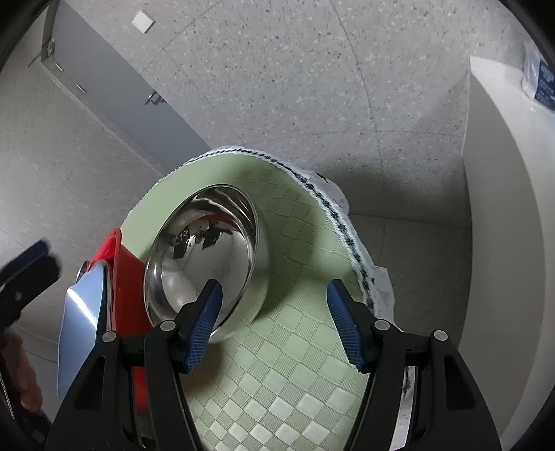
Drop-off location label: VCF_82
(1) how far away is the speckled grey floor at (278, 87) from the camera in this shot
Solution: ~58.7cm
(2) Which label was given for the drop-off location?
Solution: The drop-off location label is VCF_82.
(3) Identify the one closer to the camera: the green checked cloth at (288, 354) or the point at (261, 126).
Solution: the green checked cloth at (288, 354)
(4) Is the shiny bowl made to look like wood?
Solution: No, the bowl has a shiny, silvery metal look.
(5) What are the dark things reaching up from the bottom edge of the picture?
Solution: They look like the black fingers of a gripper.
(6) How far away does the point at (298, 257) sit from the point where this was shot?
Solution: ~15.4cm
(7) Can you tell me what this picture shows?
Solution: A shiny metal bowl lies tipped on its side on a green checked cloth beside a red object, with black gripper fingers in front and a speckled grey floor beyond.
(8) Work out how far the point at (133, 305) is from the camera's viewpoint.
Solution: ~13.9cm
